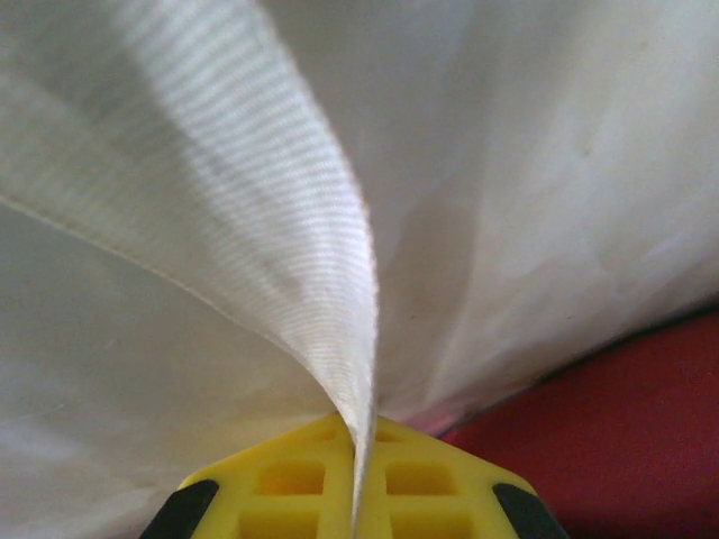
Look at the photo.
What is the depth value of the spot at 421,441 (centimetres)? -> 7.7 cm
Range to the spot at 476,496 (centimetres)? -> 6.0 cm
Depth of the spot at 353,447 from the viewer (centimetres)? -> 7.5 cm
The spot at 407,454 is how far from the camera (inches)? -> 2.8 in
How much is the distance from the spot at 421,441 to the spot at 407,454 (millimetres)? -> 5 mm
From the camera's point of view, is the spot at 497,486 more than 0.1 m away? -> No
